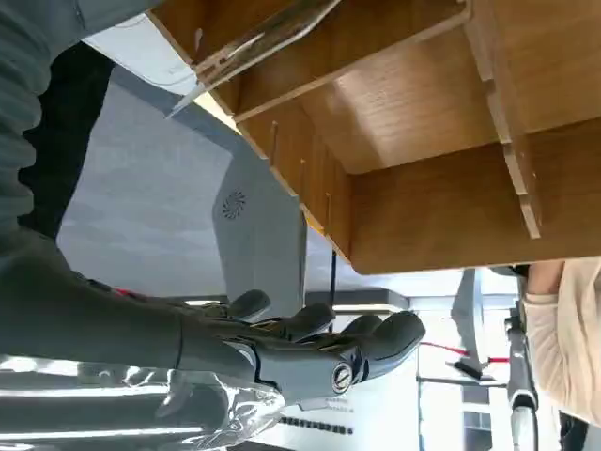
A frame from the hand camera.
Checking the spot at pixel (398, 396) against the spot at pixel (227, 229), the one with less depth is the spot at pixel (227, 229).
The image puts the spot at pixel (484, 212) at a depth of 19.5 cm.
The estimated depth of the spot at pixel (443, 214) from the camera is 20.8 cm.
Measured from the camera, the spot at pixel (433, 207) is 21.2 cm away.
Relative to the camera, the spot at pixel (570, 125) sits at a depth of 18.4 cm.
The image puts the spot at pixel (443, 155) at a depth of 21.7 cm.
